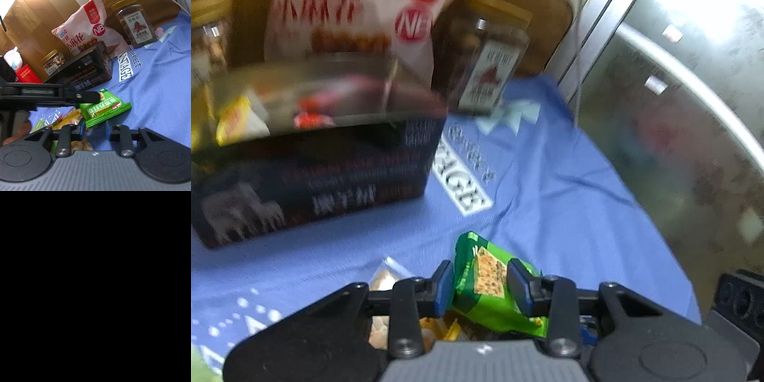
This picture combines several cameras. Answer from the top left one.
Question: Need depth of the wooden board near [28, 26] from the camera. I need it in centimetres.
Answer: 37.0 cm.

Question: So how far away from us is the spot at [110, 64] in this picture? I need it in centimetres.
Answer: 29.2 cm.

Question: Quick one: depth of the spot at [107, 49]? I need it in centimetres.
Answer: 34.2 cm.

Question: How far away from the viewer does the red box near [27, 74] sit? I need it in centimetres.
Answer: 46.5 cm.

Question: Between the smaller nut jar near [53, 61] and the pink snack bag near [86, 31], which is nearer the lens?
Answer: The pink snack bag.

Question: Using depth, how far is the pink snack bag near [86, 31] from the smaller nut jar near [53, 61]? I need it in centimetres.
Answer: 17.8 cm.

